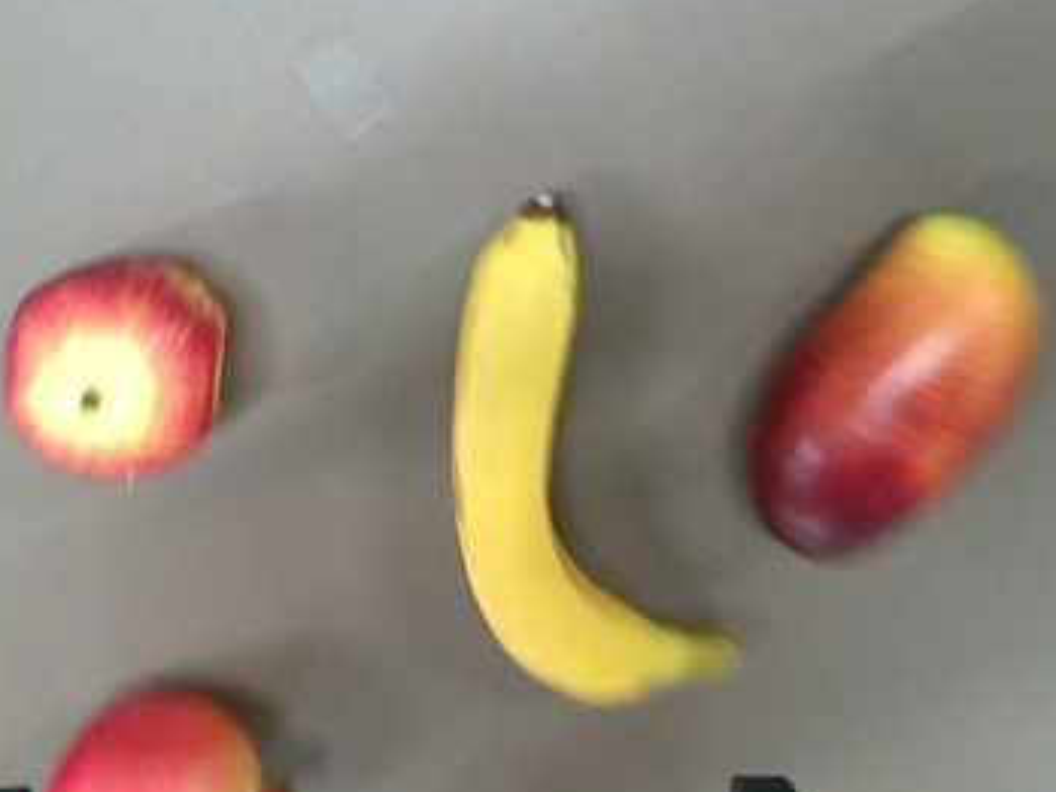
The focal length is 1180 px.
Q: Does the width of the apple at pixel column 113, row 353 exceed 3 cm? Write 1 for yes and 0 for no.
A: 1
Q: Hey, how wide's the red-yellow oval fruit at pixel column 902, row 374? In centimetres, please.
A: 6
Q: Compute the norm of the vector from the yellow banana at pixel column 593, row 647 to the red-yellow oval fruit at pixel column 902, row 374. In centimetres, please.
A: 14
